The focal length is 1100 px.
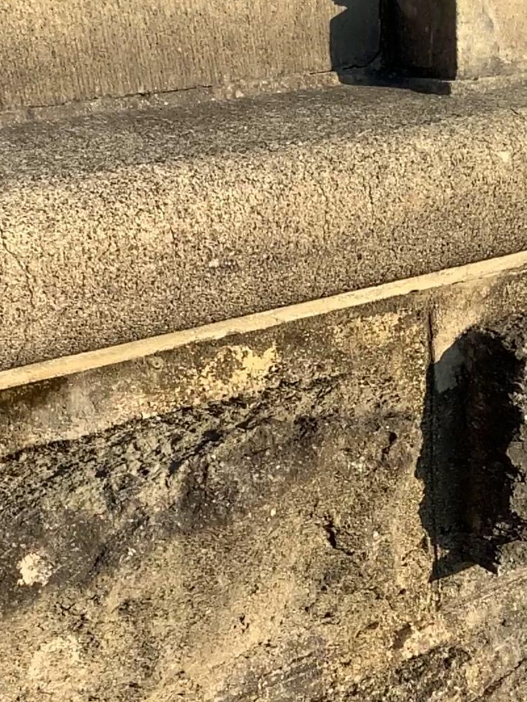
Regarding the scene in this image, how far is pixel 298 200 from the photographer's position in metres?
0.98

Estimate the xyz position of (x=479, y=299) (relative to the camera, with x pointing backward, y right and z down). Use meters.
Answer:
(-1.28, 0.25, -0.06)

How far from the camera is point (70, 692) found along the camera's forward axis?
1.00 meters

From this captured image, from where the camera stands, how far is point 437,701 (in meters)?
1.34

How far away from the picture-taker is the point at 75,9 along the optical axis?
43.3 inches

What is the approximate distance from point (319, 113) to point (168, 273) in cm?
27

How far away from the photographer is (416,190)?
104 centimetres

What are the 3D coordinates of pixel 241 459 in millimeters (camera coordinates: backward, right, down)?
(-1021, -21, 101)

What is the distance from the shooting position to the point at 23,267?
34.2 inches

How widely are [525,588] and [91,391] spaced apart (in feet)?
2.27

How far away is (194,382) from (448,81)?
1.43ft

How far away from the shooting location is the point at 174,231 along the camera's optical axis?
92 centimetres

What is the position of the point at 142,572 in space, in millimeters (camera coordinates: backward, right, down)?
(-961, -106, 195)

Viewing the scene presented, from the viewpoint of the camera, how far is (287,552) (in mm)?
1091

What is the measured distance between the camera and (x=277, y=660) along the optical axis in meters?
1.25
